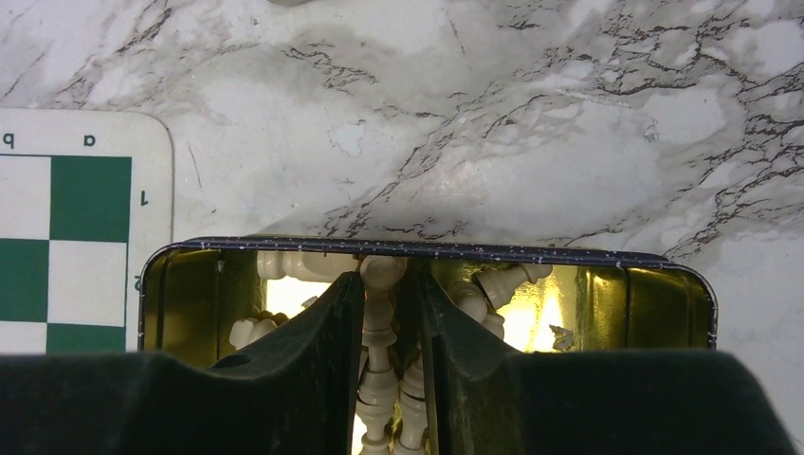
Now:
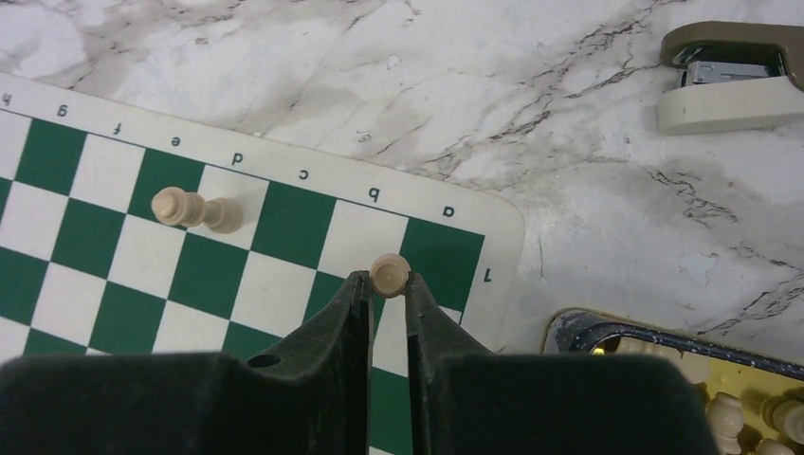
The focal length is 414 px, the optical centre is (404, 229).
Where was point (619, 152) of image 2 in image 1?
[249, 36]
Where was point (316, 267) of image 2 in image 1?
out of view
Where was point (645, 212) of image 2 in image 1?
[286, 94]
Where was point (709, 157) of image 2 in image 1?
[338, 21]
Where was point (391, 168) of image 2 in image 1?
[22, 108]
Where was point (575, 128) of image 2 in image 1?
[201, 21]
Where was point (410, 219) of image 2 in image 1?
[52, 158]
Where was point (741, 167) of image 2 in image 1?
[370, 24]
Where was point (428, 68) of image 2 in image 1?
out of view
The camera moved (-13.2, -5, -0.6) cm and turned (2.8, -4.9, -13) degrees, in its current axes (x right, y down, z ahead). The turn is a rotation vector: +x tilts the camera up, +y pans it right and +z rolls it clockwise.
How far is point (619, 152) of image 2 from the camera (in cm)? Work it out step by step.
Same point in image 1: (249, 36)
Lens distortion: small
Corrected for the turn = (249, 36) rotated by (-2.8, 4.9, 13) degrees = (333, 40)
Parallax in x = 333 - 619 = -286 px
Pixels from centre = 333 - 404 = -71 px
Depth = (focal length · move right - pixels from centre · move ahead) / parallax = (414 · (-13.2) - (-71) · (-0.6)) / (-286) = (-5464.8 - 42.6) / (-286) = -5507.4 / (-286) = 19.3 cm
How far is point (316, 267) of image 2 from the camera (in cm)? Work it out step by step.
Same point in image 1: out of view, so can't triangulate
Depth by eye ≈ 20.4 cm
